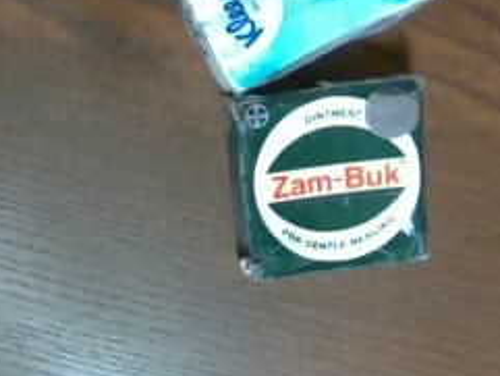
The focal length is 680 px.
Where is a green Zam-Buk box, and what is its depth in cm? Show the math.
Location: (326, 150)
Opposite edges: (235, 188), (423, 168)
Size in pixels = sqrt((423 - 235)^2 + (188 - 168)^2) = 189 px
True size: about 6.3 cm
Depth = focal length * true size / size in pixels = 680 * 6.3 / 189 = 22.7 cm
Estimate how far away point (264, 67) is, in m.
0.211
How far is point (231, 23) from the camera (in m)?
0.207
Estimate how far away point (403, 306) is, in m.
0.260
